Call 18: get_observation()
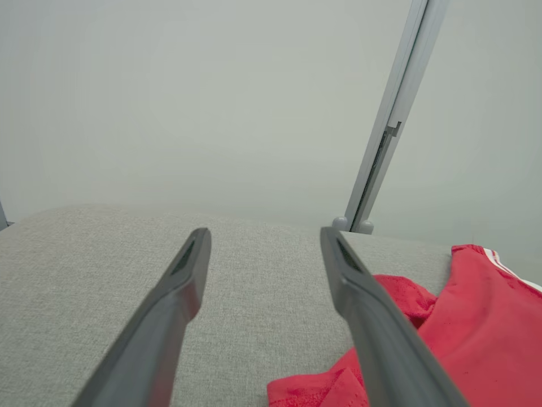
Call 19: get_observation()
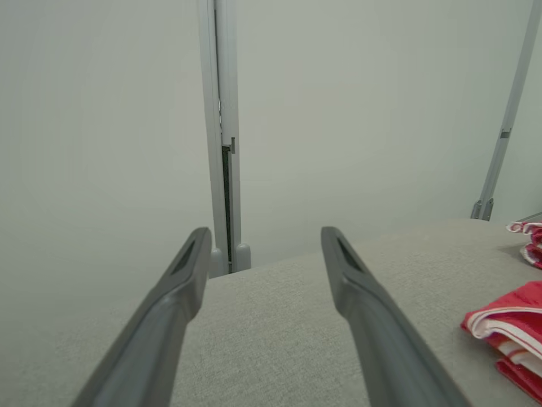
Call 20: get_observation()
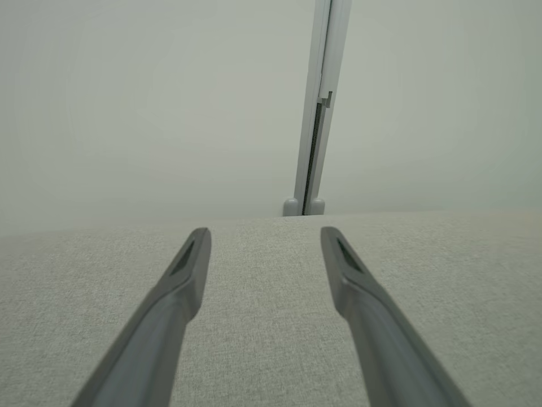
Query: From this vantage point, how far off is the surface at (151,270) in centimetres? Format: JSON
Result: {"value_cm": 27.7}
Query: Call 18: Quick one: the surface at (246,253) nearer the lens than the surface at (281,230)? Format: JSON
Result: {"value": true}
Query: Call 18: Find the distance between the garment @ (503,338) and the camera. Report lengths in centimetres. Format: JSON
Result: {"value_cm": 21.8}
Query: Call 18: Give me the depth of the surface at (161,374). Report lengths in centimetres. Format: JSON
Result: {"value_cm": 6.0}
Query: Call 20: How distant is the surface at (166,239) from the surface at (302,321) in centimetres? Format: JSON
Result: {"value_cm": 19.7}
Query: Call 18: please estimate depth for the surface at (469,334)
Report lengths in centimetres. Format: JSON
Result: {"value_cm": 22.2}
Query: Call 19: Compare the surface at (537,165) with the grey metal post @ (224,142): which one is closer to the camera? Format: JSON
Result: {"value": "grey metal post @ (224,142)"}
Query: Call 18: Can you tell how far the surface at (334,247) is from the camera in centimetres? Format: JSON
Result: {"value_cm": 9.2}
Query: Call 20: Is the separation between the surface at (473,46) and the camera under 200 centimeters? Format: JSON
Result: {"value": true}
